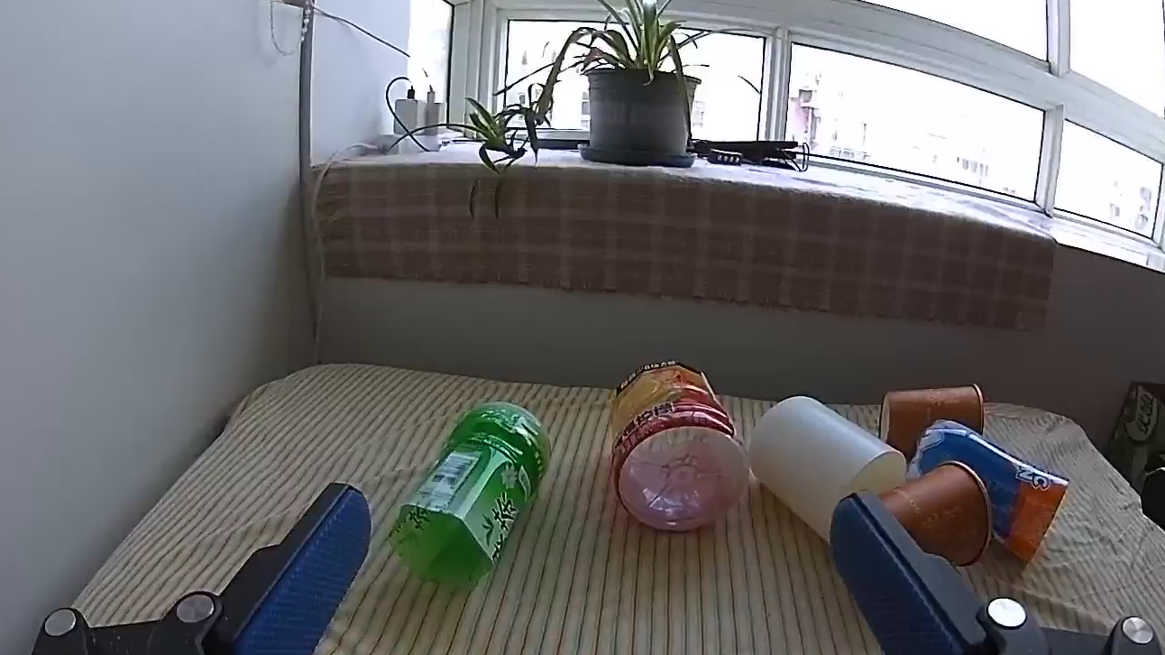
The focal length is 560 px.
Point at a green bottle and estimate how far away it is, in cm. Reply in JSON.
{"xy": [450, 530], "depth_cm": 26.2}
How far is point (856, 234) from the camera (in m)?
0.553
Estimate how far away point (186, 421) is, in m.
0.404
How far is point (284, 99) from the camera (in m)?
0.502
